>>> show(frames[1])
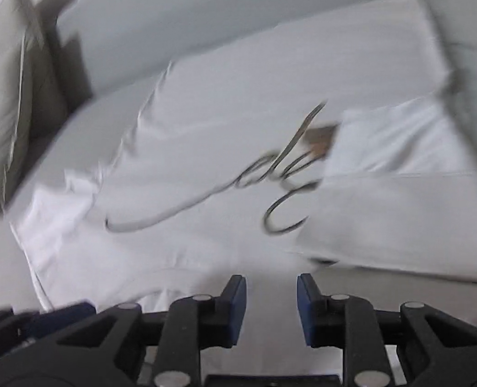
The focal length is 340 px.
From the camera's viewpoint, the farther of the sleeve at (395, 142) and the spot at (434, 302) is the sleeve at (395, 142).
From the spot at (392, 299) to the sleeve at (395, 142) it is 5 inches.
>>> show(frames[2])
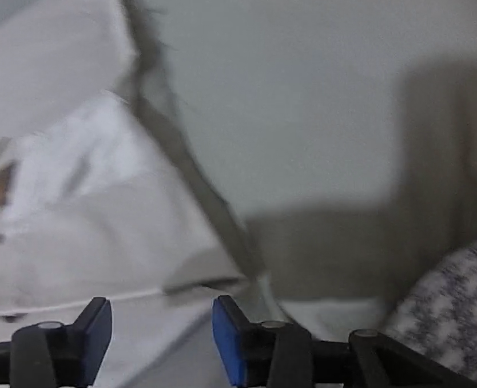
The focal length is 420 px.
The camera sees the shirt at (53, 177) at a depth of 10 inches.
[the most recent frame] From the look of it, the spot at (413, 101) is 7 inches from the camera.
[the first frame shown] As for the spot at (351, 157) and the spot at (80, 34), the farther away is the spot at (80, 34).
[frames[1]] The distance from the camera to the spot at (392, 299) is 6 inches.
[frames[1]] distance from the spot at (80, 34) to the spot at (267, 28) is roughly 20 inches
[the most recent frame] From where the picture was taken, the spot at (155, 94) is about 12 inches away.
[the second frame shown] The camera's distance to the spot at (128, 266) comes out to 8 inches.
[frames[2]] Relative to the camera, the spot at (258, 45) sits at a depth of 9 inches.
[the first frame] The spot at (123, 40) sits 26 inches from the camera.
